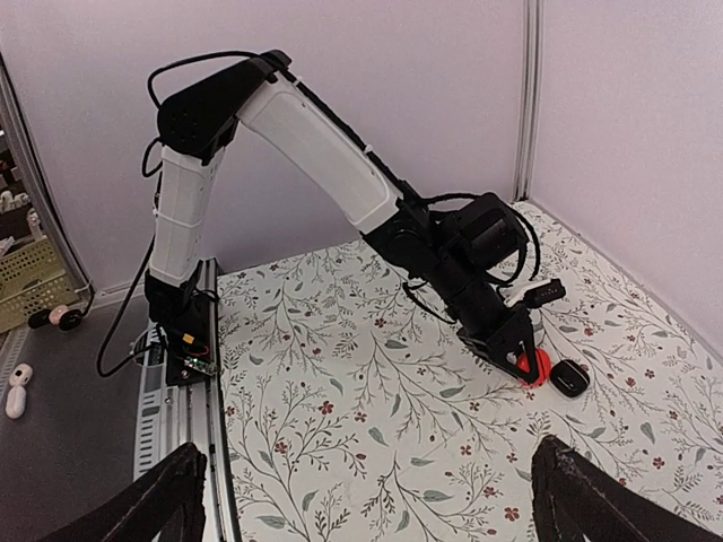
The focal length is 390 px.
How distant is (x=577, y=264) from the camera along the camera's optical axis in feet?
2.09

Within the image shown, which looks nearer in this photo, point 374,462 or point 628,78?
point 374,462

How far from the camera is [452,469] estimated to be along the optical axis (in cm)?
37.9

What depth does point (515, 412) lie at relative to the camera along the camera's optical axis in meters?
0.42

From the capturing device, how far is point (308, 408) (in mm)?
461

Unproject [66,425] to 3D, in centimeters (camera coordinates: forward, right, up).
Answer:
(43.0, -44.9, -23.6)

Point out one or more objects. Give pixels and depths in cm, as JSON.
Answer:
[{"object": "red case", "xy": [542, 361], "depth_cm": 45.4}]

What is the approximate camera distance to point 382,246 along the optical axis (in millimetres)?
390

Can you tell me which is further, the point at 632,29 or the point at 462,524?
the point at 632,29

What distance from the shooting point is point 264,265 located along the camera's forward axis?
2.351 feet

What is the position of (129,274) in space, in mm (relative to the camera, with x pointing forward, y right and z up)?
(710, -491, -13)

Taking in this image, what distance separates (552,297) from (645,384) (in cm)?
19.8

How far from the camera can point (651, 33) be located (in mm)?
417

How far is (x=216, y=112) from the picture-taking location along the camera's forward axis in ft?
1.02

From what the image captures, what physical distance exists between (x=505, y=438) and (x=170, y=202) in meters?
0.47

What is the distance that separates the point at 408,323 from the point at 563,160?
0.51 m

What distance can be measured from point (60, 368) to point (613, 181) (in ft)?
3.50

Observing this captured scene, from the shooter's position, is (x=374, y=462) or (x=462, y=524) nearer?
(x=462, y=524)
